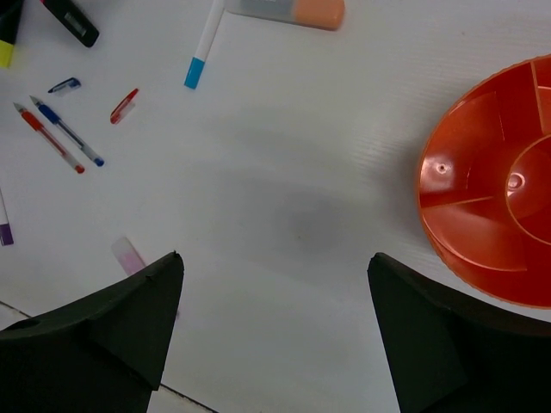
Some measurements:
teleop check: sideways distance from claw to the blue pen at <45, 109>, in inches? left 11.4 in
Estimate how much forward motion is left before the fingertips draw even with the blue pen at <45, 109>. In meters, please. approximately 0.291 m
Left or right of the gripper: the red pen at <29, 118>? left
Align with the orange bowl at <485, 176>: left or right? right
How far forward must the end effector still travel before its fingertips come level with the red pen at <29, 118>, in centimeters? approximately 29.0 cm
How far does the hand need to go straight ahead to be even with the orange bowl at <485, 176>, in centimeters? approximately 8.2 cm
